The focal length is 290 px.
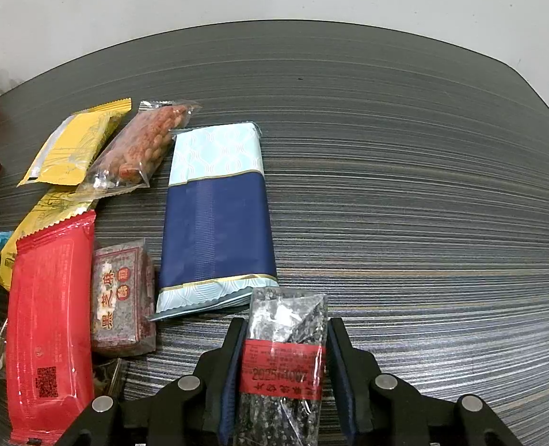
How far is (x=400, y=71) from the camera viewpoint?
0.860ft

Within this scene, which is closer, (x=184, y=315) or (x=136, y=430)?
(x=136, y=430)

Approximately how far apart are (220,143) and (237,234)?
65 mm

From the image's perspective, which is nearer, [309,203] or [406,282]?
[406,282]

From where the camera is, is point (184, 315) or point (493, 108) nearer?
point (184, 315)

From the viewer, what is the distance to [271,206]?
164mm

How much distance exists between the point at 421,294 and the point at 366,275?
0.03 m

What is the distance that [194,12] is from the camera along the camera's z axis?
347mm

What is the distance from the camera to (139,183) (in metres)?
0.16

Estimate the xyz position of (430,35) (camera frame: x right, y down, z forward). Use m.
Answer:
(0.237, -0.303, 0.343)

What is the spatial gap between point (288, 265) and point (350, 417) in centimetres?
8.7

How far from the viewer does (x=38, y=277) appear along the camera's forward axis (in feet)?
0.35

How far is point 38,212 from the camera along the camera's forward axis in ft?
0.52

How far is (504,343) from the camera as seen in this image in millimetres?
111

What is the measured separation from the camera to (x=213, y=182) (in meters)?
0.15

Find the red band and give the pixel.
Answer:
[282,371]

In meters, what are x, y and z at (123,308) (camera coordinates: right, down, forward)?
(-0.065, 0.035, 0.109)

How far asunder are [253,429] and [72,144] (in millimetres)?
230
